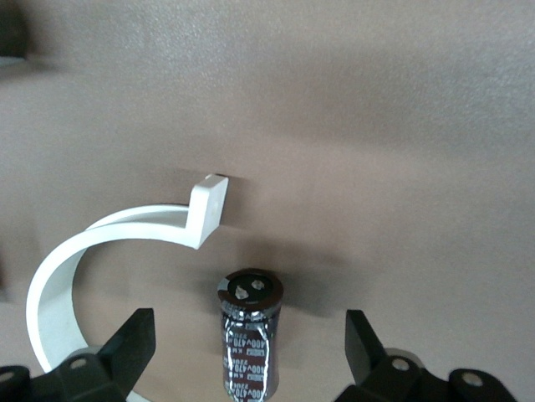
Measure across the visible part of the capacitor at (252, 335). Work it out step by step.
Physical size ≈ 2.4 cm
Endpoints: (222, 335), (276, 335)
Size in pixels = 276 − 222 = 54 px
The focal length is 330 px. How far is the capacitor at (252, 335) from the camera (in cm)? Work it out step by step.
Depth = focal length × physical size / size in pixels = 330 × 2.4 / 54 = 14.7 cm
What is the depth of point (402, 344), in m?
0.17
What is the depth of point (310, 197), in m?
0.14
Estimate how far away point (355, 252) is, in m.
0.15
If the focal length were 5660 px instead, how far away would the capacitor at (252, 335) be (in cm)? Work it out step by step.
Depth = focal length × physical size / size in pixels = 5660 × 2.4 / 54 = 251.6 cm
